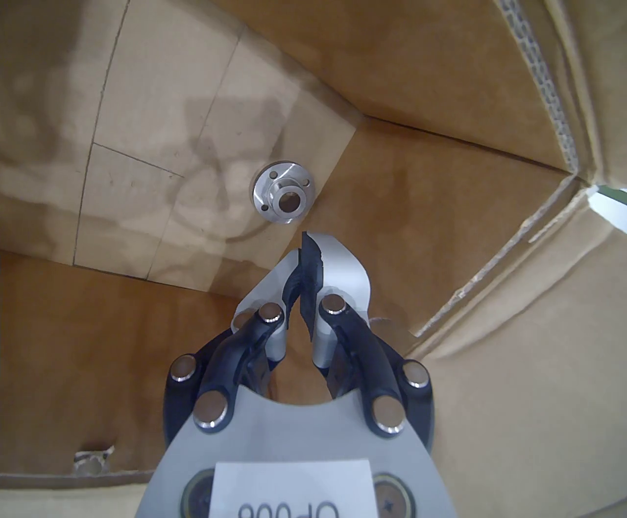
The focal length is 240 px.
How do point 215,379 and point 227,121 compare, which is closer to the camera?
point 215,379
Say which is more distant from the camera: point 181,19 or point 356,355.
point 181,19
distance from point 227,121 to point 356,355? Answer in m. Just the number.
0.174
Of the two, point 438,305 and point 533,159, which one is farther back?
point 438,305
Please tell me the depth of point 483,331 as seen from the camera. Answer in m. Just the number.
0.099
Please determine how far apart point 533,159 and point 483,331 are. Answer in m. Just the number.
0.075
